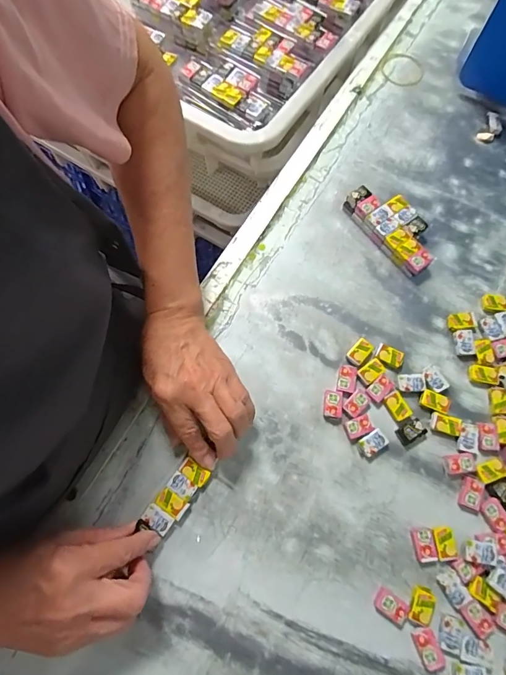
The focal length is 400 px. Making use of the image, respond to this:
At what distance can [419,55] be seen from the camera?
56.8 cm

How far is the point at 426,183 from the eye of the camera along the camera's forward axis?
490 millimetres

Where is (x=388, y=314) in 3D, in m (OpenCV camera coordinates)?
(0.147, -0.025, 0.432)

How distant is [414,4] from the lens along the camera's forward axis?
23.35 inches

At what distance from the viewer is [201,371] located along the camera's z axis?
341mm

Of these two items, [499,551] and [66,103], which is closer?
[66,103]

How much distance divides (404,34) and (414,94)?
11.3 centimetres

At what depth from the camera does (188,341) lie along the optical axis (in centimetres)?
35.3

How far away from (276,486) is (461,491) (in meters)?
0.171

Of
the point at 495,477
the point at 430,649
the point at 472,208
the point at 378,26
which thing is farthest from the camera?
the point at 378,26

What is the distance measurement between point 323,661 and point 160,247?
372 millimetres

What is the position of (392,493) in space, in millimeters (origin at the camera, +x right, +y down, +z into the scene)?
(130, 145, 374)

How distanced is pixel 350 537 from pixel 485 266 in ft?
1.072

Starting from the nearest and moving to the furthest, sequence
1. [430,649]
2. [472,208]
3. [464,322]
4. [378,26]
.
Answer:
[430,649], [464,322], [472,208], [378,26]

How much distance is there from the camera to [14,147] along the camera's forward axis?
8.12 inches

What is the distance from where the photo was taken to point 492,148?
510 millimetres

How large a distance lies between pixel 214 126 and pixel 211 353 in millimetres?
293

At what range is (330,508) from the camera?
0.368m

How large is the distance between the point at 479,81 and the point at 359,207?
0.856ft

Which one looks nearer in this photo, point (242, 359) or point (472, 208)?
point (242, 359)

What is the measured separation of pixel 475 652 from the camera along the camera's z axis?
0.329 meters

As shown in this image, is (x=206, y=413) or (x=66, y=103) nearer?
(x=66, y=103)

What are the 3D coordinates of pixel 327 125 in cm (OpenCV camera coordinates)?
(9.8, -27.8, 52.5)
